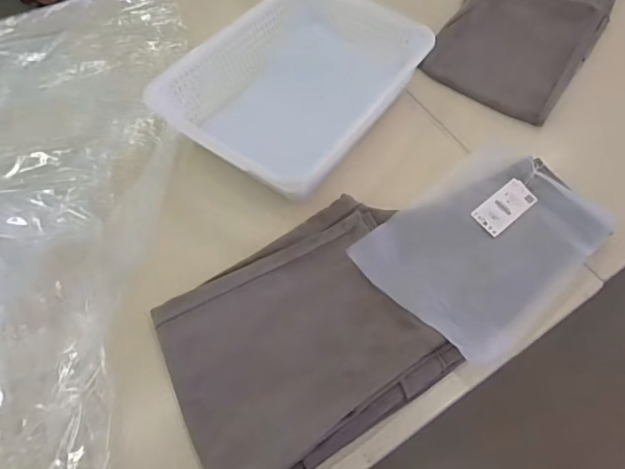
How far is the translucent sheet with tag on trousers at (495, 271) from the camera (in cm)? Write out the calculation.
Edges: (535, 160), (402, 307)
Physical span ≈ 31.6 cm
Span in pixels = sqrt((535 - 402)^2 + (307 - 160)^2) = 198 px
Focal length ≈ 480 px
Depth = focal length * physical span / span in pixels = 480 * 31.6 / 198 = 76.6 cm
